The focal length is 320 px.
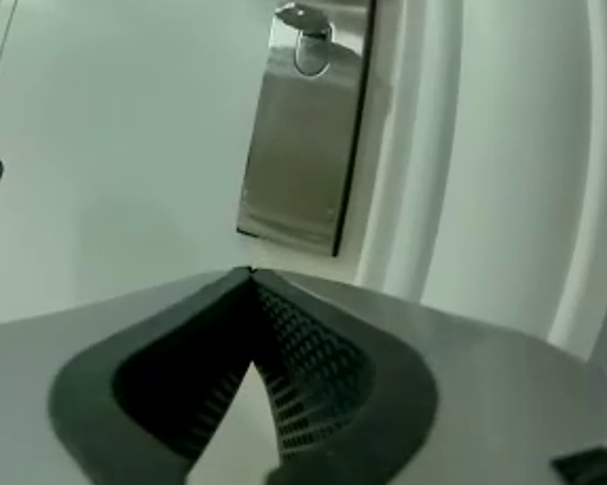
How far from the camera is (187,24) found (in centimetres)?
20.5

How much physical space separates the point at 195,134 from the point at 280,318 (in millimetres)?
170

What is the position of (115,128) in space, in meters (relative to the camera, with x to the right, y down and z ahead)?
(-0.168, -0.092, 0.242)

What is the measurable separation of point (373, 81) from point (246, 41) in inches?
3.92

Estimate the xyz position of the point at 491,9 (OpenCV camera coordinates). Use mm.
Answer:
(104, -109, 126)

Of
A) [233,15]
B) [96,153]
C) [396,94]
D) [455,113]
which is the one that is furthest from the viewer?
[96,153]

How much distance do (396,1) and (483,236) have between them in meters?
0.147

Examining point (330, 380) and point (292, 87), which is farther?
point (292, 87)

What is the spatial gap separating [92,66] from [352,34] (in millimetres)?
254

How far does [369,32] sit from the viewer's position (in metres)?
0.169

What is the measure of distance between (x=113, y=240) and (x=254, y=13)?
0.230 m

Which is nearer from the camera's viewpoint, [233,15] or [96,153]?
[233,15]

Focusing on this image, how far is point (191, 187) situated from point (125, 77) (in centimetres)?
12.4

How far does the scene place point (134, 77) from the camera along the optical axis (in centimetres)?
22.7

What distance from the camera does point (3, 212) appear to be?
0.316 meters

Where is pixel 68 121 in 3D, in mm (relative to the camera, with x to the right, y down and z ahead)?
(-239, -107, 258)

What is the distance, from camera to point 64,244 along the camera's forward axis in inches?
11.24

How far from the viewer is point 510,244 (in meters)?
0.148

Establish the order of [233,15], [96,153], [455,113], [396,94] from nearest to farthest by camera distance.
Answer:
[455,113]
[396,94]
[233,15]
[96,153]

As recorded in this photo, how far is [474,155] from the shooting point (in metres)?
0.149

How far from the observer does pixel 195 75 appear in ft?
0.696

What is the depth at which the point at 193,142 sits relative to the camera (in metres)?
0.224

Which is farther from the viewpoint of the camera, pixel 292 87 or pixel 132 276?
pixel 132 276
